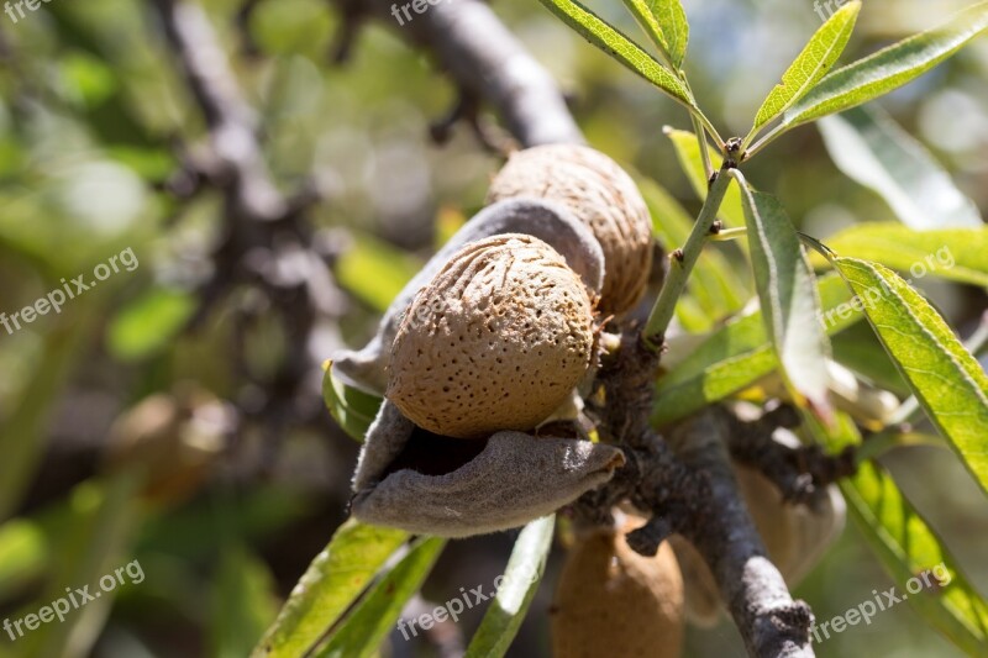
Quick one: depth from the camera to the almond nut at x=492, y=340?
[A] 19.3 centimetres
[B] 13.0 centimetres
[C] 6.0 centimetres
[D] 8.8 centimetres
[A]
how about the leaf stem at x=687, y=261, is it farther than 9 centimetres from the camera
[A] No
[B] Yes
[B]
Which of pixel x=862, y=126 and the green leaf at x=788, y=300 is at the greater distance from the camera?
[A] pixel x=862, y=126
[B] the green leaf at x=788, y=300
[A]
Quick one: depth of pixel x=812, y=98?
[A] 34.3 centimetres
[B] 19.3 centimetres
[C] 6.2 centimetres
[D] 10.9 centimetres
[B]
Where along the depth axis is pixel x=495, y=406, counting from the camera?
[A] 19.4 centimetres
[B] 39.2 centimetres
[A]
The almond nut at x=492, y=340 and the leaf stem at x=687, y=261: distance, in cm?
2.5 centimetres.
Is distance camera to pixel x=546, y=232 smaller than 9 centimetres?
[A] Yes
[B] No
[B]
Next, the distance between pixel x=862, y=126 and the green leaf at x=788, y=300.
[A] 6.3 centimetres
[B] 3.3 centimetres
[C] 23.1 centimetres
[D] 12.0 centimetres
[D]
